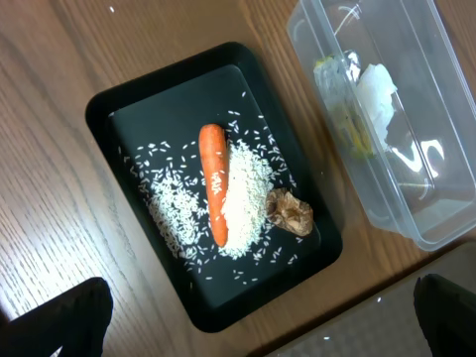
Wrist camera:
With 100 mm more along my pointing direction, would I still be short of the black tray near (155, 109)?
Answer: Yep.
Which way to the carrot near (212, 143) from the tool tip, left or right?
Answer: Left.
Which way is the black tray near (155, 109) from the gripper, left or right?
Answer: Left.
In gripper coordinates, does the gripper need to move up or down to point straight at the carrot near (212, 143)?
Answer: Down.
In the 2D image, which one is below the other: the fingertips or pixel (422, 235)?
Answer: The fingertips.
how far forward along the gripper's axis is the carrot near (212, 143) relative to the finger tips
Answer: 263 mm.
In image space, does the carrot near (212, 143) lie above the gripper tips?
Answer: Yep.
